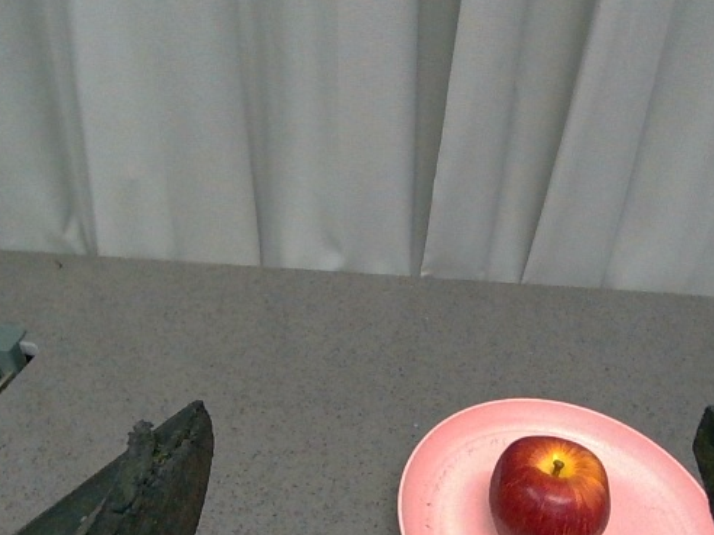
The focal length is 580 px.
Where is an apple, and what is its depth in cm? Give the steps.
Pixel: (552, 499)
Edge pixels: (489, 489), (610, 504)
Apparent size = √((610 − 489)² + (504 − 489)²) = 122 px
Actual size ≈ 7.6 cm
Depth = focal length × actual size / apparent size = 580 × 7.6 / 122 = 36.1 cm
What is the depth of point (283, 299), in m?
0.669
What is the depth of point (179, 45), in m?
0.592
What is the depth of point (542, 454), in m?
0.382
